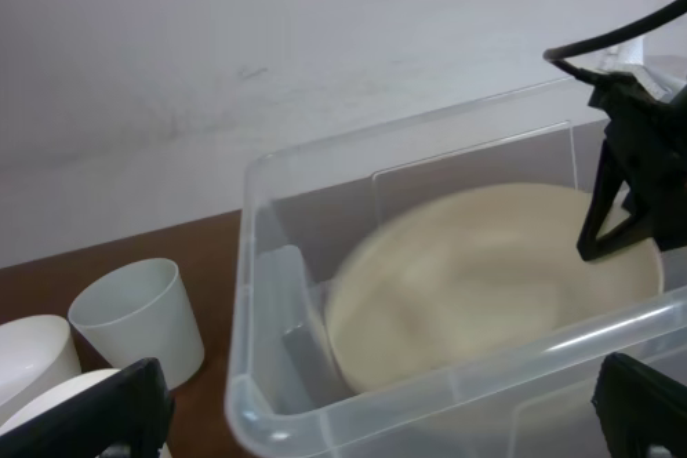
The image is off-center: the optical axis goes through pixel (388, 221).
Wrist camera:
State the position of the white plastic cup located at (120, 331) relative to the fingertips of the gripper as x, y, z values in centimetres, with the camera axes being x right, y down, z forward.
-17.6, 3.9, 19.9
